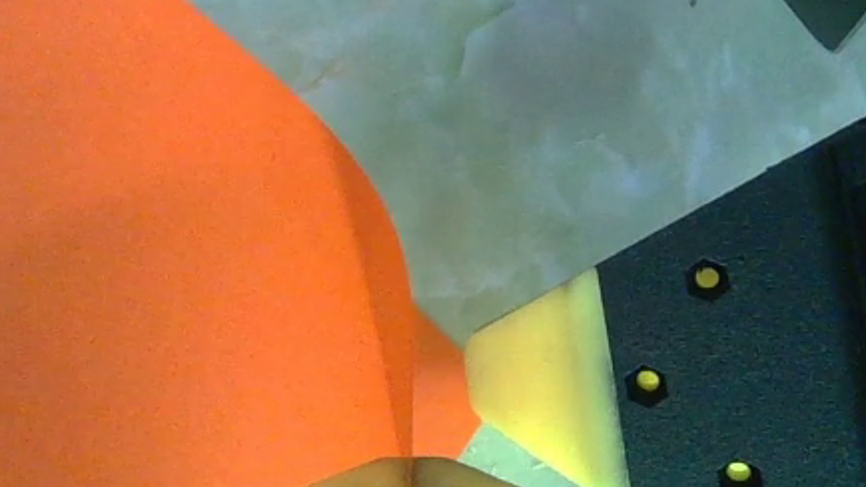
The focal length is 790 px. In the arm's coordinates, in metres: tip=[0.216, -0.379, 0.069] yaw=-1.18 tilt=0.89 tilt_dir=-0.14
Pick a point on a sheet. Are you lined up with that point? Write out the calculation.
Sheet: at (64, 270)
Where the gripper would land if lowered straight down: (254, 429)
Offset right in the picture ≈ -0.035 m
Offset up in the picture ≈ 0.026 m
Picture right, in the arm's axes = (cos(yaw), sin(yaw)) = (cos(-1.18), sin(-1.18)) = (0.381, -0.925)
Picture up, in the arm's axes = (-sin(yaw), cos(yaw)) = (0.925, 0.381)
Move = offset right × picture right + offset up × picture up = -0.035 × (0.381, -0.925) + 0.026 × (0.925, 0.381) = (0.011, 0.042) m
Goal = tip + move = (0.216, -0.379) + (0.011, 0.042) = (0.227, -0.337) m
Distance to move = √(0.011² + 0.042²) = 0.043 m
Lined up (within 0.02 m)? 0.043 ≥ 0.02, so no
